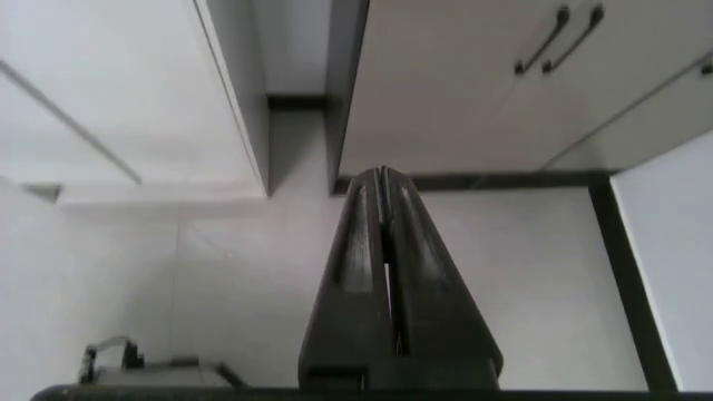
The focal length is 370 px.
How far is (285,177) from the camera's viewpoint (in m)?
1.156

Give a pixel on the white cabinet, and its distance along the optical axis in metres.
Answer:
(111, 90), 0.577 metres

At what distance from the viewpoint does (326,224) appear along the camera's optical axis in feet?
3.701

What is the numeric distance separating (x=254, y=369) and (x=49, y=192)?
2.426ft

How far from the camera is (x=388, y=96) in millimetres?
664

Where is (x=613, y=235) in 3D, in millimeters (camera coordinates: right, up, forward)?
(873, -130, 1239)

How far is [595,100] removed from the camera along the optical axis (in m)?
0.789

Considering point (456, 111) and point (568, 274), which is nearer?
point (456, 111)

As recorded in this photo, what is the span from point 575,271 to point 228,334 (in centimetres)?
108.4

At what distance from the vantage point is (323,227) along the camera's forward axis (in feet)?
3.676

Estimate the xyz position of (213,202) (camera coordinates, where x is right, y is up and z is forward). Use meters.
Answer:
(-0.428, -0.014, 1.106)

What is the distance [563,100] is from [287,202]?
770 mm

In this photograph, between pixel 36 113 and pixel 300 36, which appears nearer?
pixel 36 113

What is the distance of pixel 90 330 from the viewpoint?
95.2 centimetres

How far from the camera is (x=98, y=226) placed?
1.032 metres

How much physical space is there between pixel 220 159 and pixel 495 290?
879mm

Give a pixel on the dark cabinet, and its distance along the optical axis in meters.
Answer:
(468, 90), 0.686 meters

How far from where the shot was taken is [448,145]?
873 millimetres
